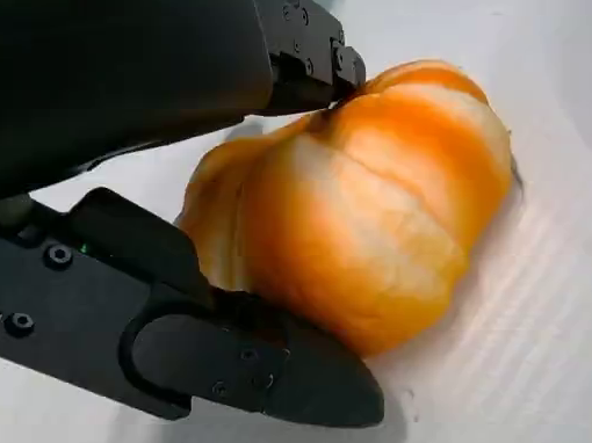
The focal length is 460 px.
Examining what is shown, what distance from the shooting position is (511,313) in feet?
0.390

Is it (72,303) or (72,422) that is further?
(72,422)

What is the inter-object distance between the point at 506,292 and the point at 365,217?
0.048 m

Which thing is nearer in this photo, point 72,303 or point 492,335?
point 72,303

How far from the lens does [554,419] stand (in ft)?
0.334

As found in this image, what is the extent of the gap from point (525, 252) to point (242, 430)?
0.097m

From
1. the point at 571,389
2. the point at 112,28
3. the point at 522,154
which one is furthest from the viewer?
the point at 522,154

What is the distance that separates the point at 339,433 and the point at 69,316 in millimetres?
81

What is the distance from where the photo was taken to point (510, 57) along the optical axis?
167mm

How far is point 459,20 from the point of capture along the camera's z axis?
0.194 metres

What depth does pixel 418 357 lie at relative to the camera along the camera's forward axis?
4.89 inches

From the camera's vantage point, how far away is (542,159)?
13.8 cm

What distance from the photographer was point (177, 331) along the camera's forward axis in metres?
0.085

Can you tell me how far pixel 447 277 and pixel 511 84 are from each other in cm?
8.7

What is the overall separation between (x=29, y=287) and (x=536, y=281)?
116 millimetres

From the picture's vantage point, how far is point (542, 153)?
0.139m

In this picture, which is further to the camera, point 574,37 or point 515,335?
point 574,37

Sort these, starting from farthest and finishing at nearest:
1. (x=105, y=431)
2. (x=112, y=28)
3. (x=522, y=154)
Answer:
(x=105, y=431) → (x=522, y=154) → (x=112, y=28)

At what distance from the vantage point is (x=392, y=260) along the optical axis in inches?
4.13

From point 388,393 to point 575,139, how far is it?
92 mm

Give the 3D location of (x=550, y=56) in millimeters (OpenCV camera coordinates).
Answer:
(87, -57, 158)

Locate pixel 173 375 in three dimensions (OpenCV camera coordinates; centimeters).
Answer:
(-2.3, 2.9, 8.6)

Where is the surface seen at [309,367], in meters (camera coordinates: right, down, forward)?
(0.003, 0.031, 0.097)
